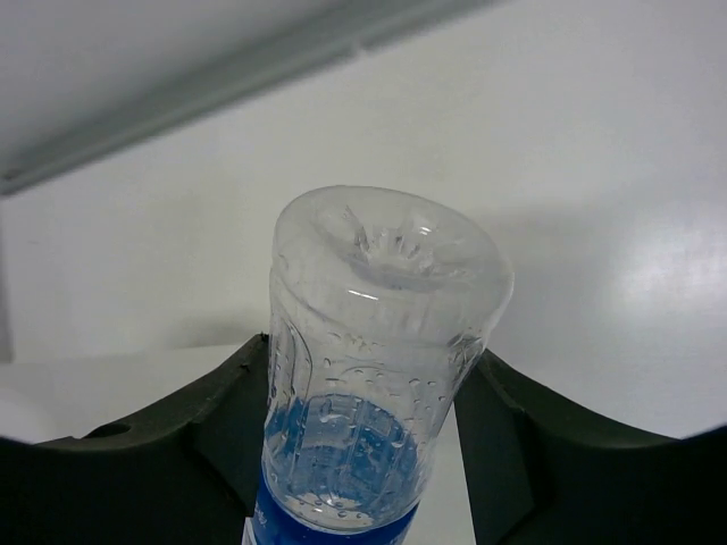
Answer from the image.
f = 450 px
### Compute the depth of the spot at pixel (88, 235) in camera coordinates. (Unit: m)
Somewhere near 0.677 m.

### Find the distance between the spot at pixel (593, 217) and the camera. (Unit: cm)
Somewhere near 36.6 cm.

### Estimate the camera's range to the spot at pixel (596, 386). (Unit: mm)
The spot at pixel (596, 386) sits about 370 mm away.

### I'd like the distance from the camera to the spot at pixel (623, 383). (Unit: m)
It's 0.361 m away.

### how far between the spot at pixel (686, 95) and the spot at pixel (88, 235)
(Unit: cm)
Just about 75.8 cm.

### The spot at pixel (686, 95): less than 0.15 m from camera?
No

